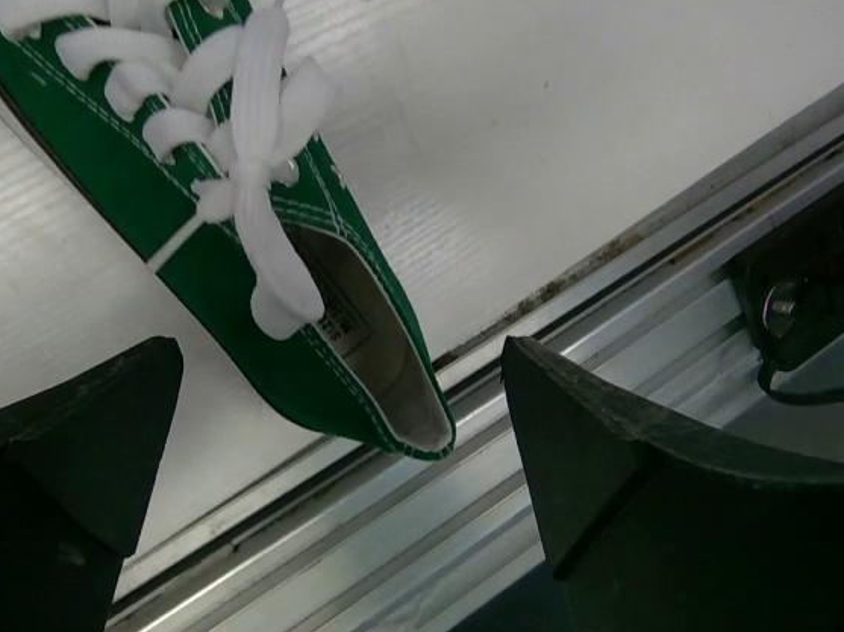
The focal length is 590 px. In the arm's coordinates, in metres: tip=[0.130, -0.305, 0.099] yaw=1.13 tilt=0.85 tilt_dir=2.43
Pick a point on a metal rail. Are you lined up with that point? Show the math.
Metal rail: pixel (662, 258)
Going straight down, the gripper lands at: (284, 307)
Offset right in the picture ≈ 0.190 m
Offset up in the picture ≈ 0.016 m
Picture right, in the arm's axes = (cos(yaw), sin(yaw)) = (cos(1.13), sin(1.13)) = (0.427, 0.904)
Picture up, in the arm's axes = (-sin(yaw), cos(yaw)) = (-0.904, 0.427)
Move = offset right · picture right + offset up · picture up = 0.190 · (0.427, 0.904) + 0.016 · (-0.904, 0.427) = (0.067, 0.179) m
Goal = tip + move = (0.130, -0.305) + (0.067, 0.179) = (0.197, -0.126) m
Distance to move = √(0.067² + 0.179²) = 0.191 m
Lined up (within 0.02 m)? 0.191 ≥ 0.02, so no
